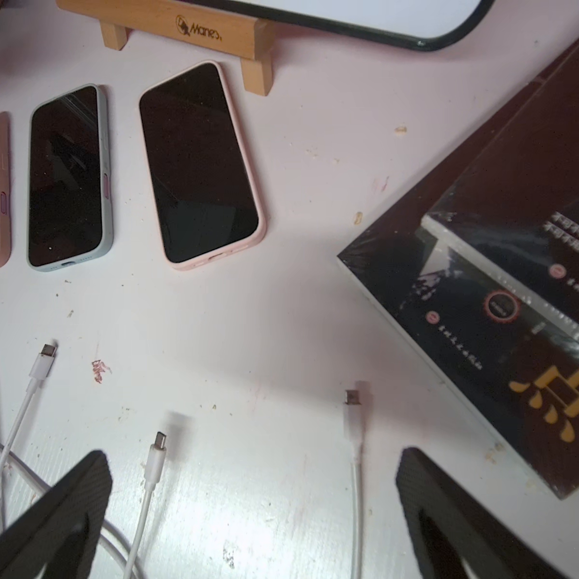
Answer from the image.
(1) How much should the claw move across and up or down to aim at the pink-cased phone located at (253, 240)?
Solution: 1 mm right, 18 mm up
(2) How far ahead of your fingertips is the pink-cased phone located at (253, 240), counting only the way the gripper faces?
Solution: 141 mm
